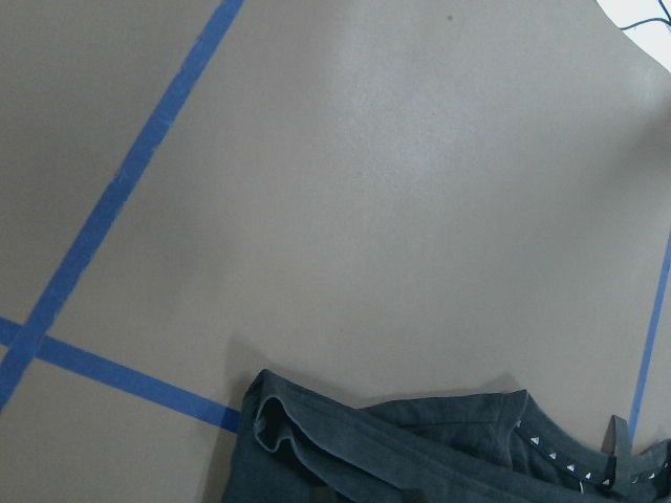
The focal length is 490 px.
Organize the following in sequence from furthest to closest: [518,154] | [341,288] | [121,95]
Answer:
1. [518,154]
2. [341,288]
3. [121,95]

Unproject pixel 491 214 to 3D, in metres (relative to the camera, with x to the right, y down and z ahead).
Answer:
(0.105, -0.027, 0.330)

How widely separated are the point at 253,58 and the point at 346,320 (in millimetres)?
152

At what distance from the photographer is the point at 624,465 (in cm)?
36.0

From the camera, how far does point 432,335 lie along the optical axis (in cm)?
30.0

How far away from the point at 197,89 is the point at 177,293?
104 mm

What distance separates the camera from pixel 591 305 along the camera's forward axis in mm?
368

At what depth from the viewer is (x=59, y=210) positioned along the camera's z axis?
0.705ft

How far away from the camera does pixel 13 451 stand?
7.86 inches

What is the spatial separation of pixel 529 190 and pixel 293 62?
7.47 inches

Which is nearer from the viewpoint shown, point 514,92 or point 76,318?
point 76,318

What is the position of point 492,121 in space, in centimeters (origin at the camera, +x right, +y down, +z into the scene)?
(10.8, -9.2, 33.7)

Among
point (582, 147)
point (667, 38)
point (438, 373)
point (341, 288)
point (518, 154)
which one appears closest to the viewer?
point (341, 288)

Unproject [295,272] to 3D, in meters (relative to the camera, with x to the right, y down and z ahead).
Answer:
(-0.022, 0.010, 0.263)

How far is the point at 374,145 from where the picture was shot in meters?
0.293

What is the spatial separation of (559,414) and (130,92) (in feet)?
1.106

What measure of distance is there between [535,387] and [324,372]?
6.35 inches

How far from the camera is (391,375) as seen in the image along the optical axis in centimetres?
28.5

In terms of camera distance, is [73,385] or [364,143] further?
[364,143]

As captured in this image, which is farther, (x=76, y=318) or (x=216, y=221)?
(x=216, y=221)

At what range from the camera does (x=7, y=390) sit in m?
0.201

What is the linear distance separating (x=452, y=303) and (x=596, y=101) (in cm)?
22.0

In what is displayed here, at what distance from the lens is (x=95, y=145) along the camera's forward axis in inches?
8.82
